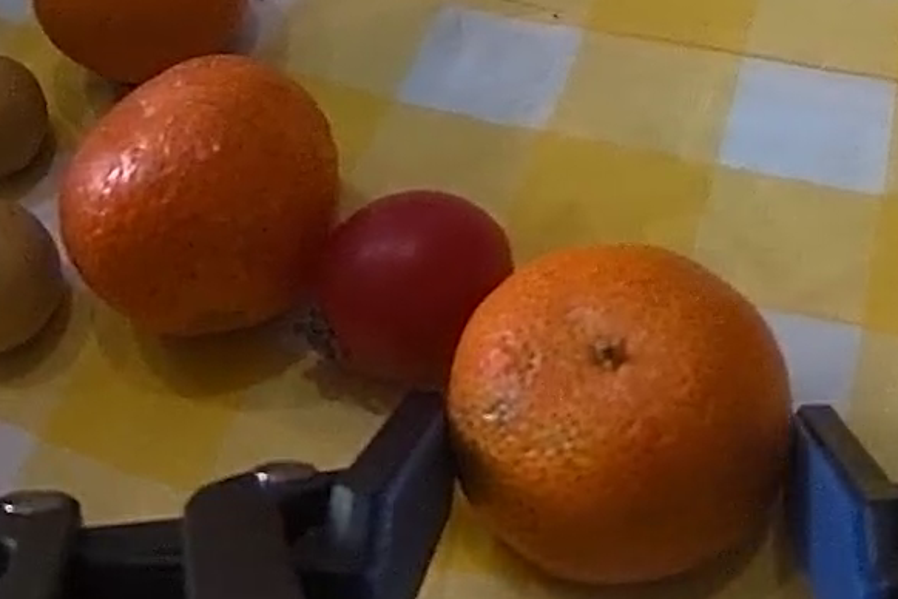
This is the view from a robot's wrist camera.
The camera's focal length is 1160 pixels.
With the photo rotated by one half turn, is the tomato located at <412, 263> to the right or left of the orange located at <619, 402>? right
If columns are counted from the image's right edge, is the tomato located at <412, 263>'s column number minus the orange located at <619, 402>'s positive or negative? positive
